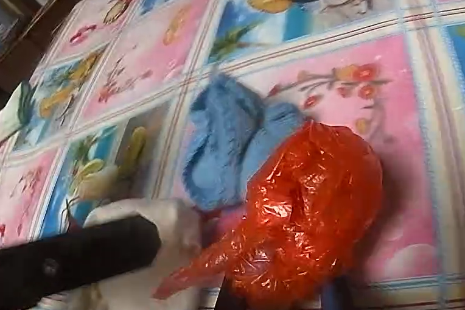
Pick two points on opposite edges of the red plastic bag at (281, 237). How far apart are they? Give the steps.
True size ≈ 3.1 cm
Opposite edges: (246, 206), (329, 278)
Size in pixels = √((329 − 246)² + (278 − 206)²) = 110 px
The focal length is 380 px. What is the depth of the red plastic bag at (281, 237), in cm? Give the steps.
Depth = focal length × true size / size in pixels = 380 × 3.1 / 110 = 10.7 cm
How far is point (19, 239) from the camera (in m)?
0.22
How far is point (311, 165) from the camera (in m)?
0.10
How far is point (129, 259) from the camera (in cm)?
11.3
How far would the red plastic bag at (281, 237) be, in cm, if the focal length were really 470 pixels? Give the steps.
Depth = focal length × true size / size in pixels = 470 × 3.1 / 110 = 13.2 cm
